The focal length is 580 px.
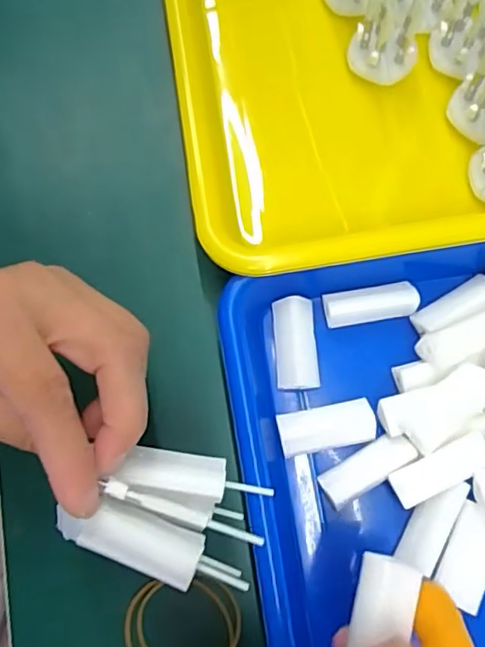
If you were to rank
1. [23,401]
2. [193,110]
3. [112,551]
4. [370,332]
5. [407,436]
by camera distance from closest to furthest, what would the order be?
[23,401] → [112,551] → [407,436] → [370,332] → [193,110]

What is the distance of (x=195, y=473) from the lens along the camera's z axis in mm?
224

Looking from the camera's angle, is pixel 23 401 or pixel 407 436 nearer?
pixel 23 401

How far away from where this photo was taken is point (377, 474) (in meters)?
0.267

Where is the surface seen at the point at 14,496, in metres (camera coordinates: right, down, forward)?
(-0.115, 0.087, 0.293)

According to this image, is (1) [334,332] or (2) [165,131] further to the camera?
(2) [165,131]

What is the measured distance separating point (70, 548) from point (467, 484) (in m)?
0.194

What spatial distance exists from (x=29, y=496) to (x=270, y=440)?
0.125m

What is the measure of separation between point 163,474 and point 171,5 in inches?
10.43

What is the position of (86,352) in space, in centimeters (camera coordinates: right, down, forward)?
(-5.5, 1.0, 20.6)

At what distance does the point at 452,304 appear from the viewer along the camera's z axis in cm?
29.3

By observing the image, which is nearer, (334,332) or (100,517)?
(100,517)

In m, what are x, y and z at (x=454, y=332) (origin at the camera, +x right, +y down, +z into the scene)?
(0.100, 0.004, 0.275)

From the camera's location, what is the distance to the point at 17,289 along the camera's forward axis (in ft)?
0.687

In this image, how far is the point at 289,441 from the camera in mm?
276

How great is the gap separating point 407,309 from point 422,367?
0.031 m

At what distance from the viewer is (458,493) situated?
267mm

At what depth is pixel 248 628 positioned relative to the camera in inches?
10.81

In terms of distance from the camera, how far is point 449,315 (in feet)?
0.944

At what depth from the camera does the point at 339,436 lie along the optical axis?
0.282 m

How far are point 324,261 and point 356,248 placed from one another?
17mm

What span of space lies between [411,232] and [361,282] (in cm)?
3.7

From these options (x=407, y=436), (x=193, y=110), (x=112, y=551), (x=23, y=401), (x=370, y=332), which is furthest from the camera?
(x=193, y=110)
